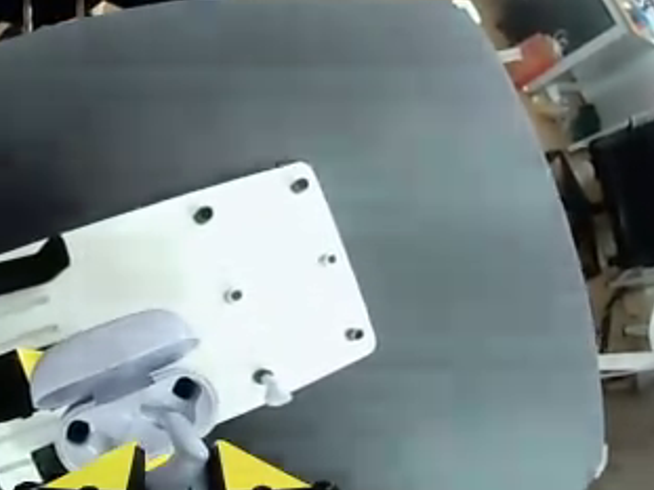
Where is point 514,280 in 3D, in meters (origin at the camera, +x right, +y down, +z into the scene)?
(0.209, 0.033, 0.458)

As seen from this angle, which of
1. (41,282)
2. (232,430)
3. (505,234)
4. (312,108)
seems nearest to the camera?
(41,282)

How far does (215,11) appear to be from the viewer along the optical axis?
363mm

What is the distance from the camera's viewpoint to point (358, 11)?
44.5cm

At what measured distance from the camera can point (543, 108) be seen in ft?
6.46

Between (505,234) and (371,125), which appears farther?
(505,234)

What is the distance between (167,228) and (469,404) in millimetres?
318

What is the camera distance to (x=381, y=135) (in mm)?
409

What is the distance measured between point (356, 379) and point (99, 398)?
0.27 m

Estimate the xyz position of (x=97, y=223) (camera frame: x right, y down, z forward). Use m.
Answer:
(-0.151, -0.016, 0.270)

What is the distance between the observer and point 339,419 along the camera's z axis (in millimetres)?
330

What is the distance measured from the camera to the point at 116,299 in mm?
266

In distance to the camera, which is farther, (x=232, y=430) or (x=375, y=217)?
(x=375, y=217)

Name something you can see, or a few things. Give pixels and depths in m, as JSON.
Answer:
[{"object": "small pale earbud", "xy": [175, 436], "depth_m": 0.100}, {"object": "open case", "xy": [114, 383], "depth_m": 0.101}]

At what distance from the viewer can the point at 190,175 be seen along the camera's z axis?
0.32 m

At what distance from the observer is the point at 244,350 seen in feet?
0.98

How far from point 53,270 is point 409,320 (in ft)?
0.92

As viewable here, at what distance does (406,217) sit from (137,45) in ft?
0.90
